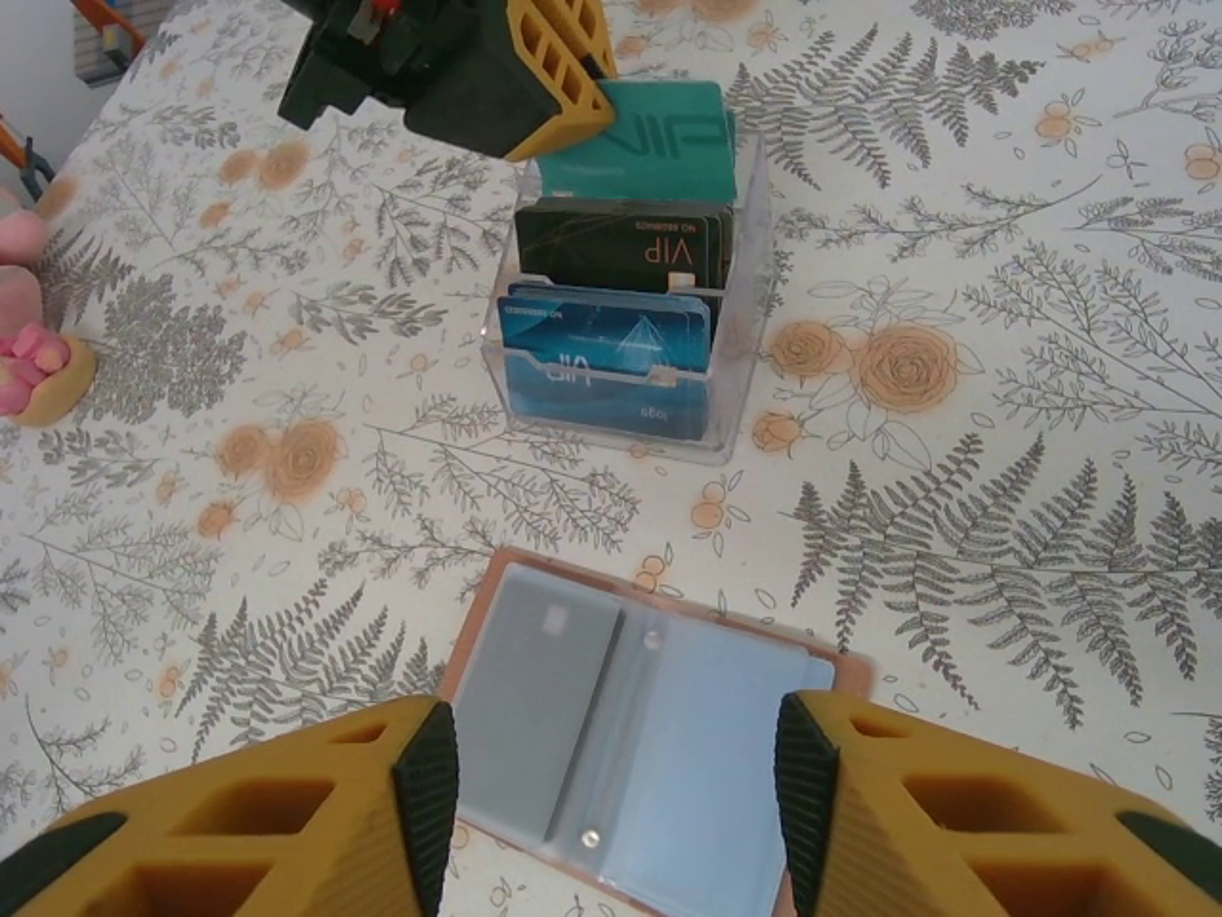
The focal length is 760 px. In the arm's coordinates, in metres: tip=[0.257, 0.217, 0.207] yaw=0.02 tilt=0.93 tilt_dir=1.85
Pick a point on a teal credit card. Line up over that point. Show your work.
Teal credit card: pixel (669, 144)
Spot straight below the gripper: (800, 773)
Error right in the picture ≈ -0.018 m
Error up in the picture ≈ 0.224 m
Picture right, in the arm's axes = (cos(yaw), sin(yaw)) = (cos(0.02), sin(0.02)) = (1.000, 0.020)
Picture up, in the arm's axes = (-sin(yaw), cos(yaw)) = (-0.020, 1.000)
Move = error right · picture right + error up · picture up = -0.018 · (1.000, 0.020) + 0.224 · (-0.020, 1.000) = (-0.022, 0.224) m
Target = tip + move = (0.257, 0.217) + (-0.022, 0.224) = (0.235, 0.441) m
Distance to move = √((-0.022)² + 0.224²) = 0.225 m
Lined up to begin with (within 0.02 m)? 0.225 ≥ 0.02, so no
